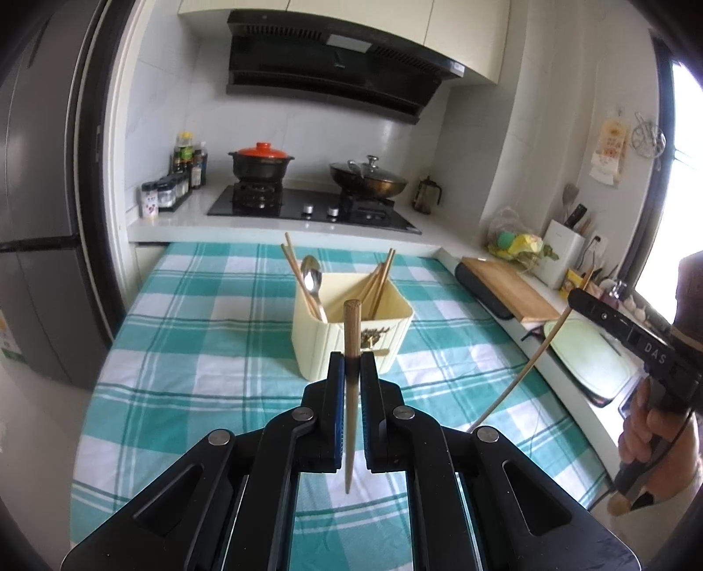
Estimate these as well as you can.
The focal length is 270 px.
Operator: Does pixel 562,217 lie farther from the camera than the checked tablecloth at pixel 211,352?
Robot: Yes
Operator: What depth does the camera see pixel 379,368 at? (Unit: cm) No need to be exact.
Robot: 44 cm
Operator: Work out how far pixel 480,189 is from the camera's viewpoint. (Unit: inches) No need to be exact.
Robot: 39 in
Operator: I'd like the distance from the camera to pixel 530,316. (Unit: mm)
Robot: 578 mm
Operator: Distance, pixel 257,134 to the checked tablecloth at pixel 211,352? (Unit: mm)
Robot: 1052 mm
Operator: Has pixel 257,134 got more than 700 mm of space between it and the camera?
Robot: Yes
